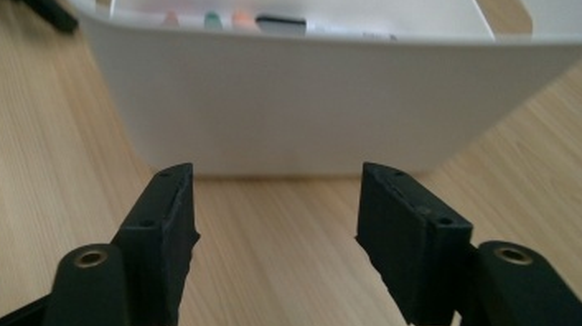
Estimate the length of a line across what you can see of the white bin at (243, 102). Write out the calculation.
Actual size ≈ 21.9 cm
Edge pixels: (103, 71), (563, 71)
Apparent size = 563 - 103 = 460 px
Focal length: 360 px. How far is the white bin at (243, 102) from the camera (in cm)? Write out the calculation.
Depth = focal length × actual size / apparent size = 360 × 21.9 / 460 = 17.1 cm
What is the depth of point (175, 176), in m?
0.093
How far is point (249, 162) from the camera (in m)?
0.239
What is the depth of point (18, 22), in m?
0.319
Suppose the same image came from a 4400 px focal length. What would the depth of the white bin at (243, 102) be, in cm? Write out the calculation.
Depth = focal length × actual size / apparent size = 4400 × 21.9 / 460 = 209.5 cm
